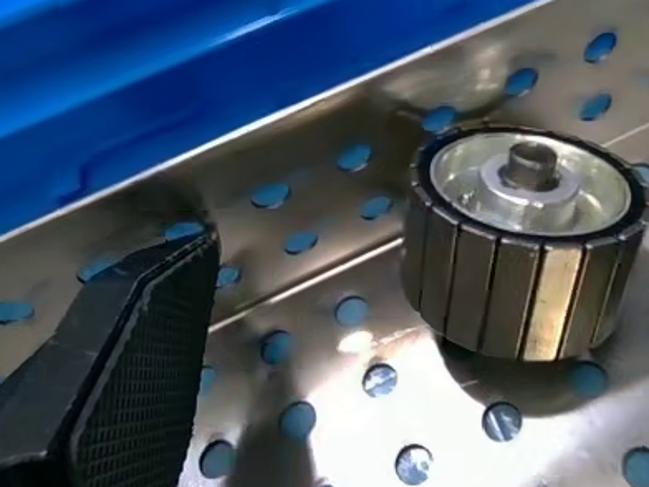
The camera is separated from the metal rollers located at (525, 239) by 0.08 meters.
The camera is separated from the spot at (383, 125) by 0.10 meters.
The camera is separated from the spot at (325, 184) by 0.11 meters.
